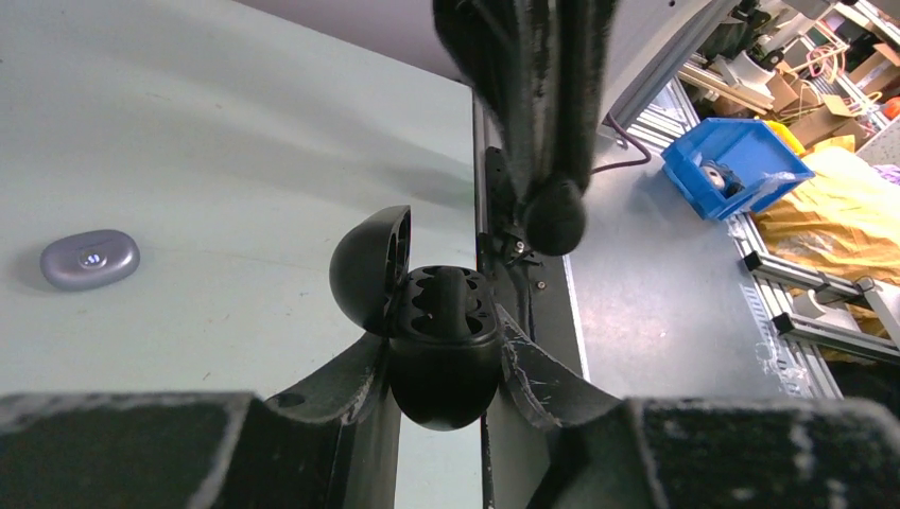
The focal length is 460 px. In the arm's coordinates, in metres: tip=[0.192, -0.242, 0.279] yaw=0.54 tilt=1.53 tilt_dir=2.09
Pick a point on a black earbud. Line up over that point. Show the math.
Black earbud: at (554, 217)
Going straight down, the gripper lands at: (325, 480)
Offset right in the image ≈ 0.010 m
Offset up in the image ≈ 0.002 m
Image right, in the arm's axes = (cos(yaw), sin(yaw)) = (cos(0.54), sin(0.54)) = (0.858, 0.514)
Image up, in the arm's axes = (-sin(yaw), cos(yaw)) = (-0.514, 0.858)
Move = offset right · image right + offset up · image up = 0.010 · (0.858, 0.514) + 0.002 · (-0.514, 0.858) = (0.008, 0.007) m
New position = tip + move = (0.192, -0.242) + (0.008, 0.007) = (0.200, -0.235) m
Length of the move = √(0.008² + 0.007²) = 0.011 m
Lined up before moving (within 0.02 m)? 0.011 < 0.02, so yes
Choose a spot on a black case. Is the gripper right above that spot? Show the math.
Black case: at (443, 382)
Going straight down, the gripper lands at: (325, 480)
Offset right in the image ≈ -0.016 m, after correcting for the viewing angle (in raw pixels, the point is right of the landing spot)
Offset up in the image ≈ -0.040 m, after correcting for the viewing angle (in raw pixels, the point is above the landing spot)
Image right, in the arm's axes = (cos(yaw), sin(yaw)) = (cos(0.54), sin(0.54)) = (0.858, 0.514)
Image up, in the arm's axes = (-sin(yaw), cos(yaw)) = (-0.514, 0.858)
Move = offset right · image right + offset up · image up = -0.016 · (0.858, 0.514) + (-0.040) · (-0.514, 0.858) = (0.007, -0.043) m
New position = tip + move = (0.192, -0.242) + (0.007, -0.043) = (0.199, -0.285) m
Length of the move = √(0.007² + (-0.043)²) = 0.044 m
Lined up (within 0.02 m)? 0.044 ≥ 0.02, so no
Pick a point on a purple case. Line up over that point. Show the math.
Purple case: at (90, 258)
Going straight down, the gripper lands at: (325, 480)
Offset right in the image ≈ -0.211 m
Offset up in the image ≈ 0.142 m
Image right, in the arm's axes = (cos(yaw), sin(yaw)) = (cos(0.54), sin(0.54)) = (0.858, 0.514)
Image up, in the arm's axes = (-sin(yaw), cos(yaw)) = (-0.514, 0.858)
Move = offset right · image right + offset up · image up = -0.211 · (0.858, 0.514) + 0.142 · (-0.514, 0.858) = (-0.254, 0.013) m
New position = tip + move = (0.192, -0.242) + (-0.254, 0.013) = (-0.062, -0.229) m
Length of the move = √((-0.254)² + 0.013²) = 0.254 m
Lined up before moving (within 0.02 m)? 0.254 ≥ 0.02, so no
